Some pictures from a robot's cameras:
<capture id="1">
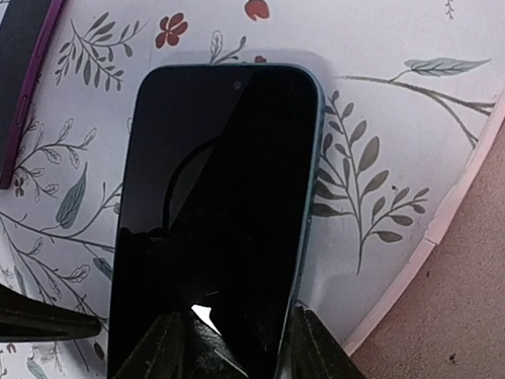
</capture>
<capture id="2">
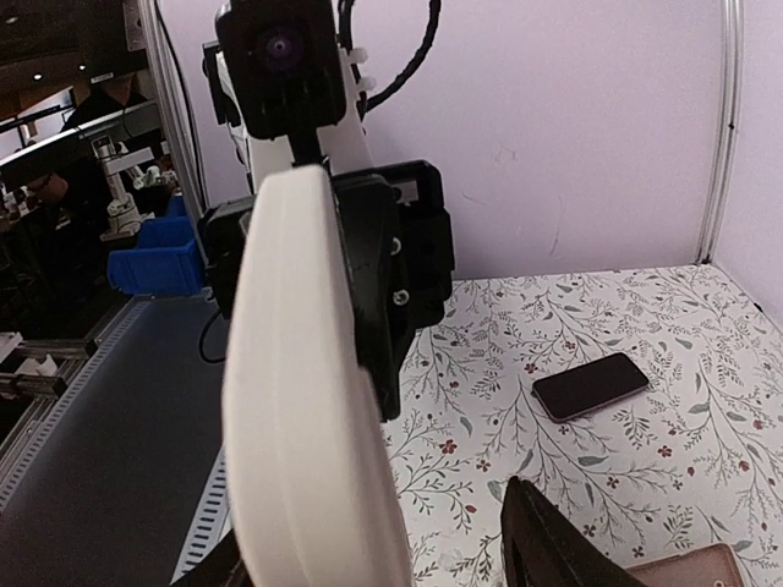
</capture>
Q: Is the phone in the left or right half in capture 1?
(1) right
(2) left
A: (2)
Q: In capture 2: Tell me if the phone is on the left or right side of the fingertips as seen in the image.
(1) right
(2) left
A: (1)
